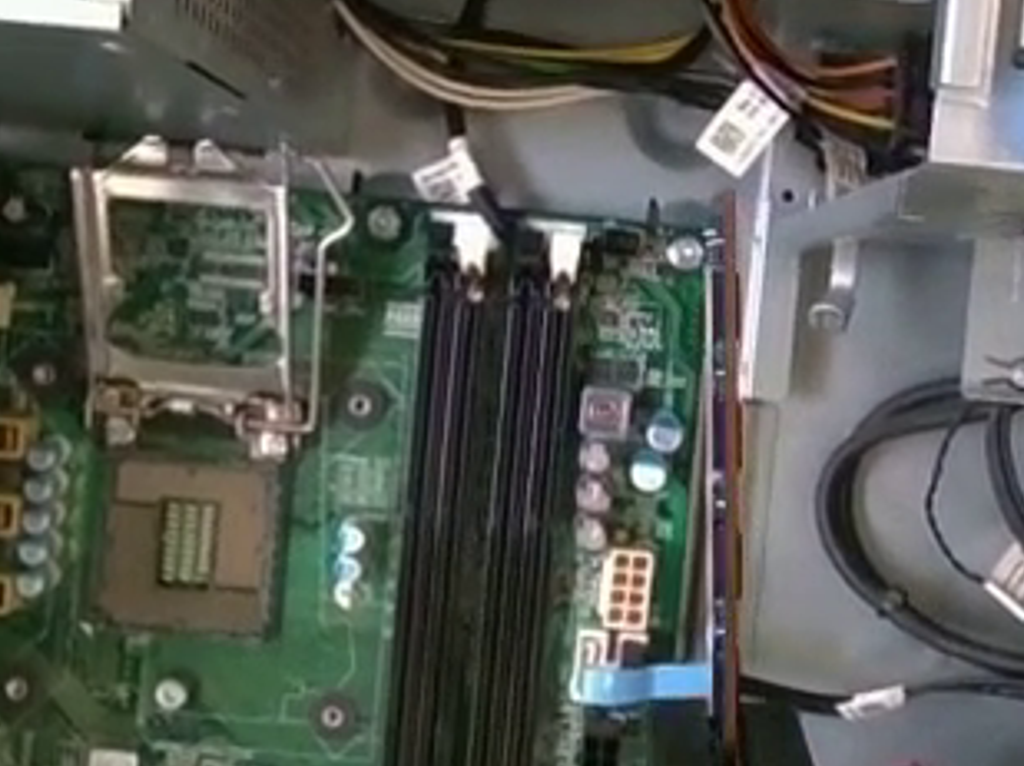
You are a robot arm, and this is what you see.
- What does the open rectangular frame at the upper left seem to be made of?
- Shiny silver metal
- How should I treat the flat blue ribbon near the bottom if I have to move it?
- Gently, without creasing or yanking it
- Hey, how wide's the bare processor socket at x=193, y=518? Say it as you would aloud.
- four centimetres
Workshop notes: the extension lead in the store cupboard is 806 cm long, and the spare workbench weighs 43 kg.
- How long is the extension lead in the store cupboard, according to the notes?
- The extension lead is 806 cm long.
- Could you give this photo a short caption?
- The inside of an opened computer, with a green circuit board, long dark slots and bundles of cables.
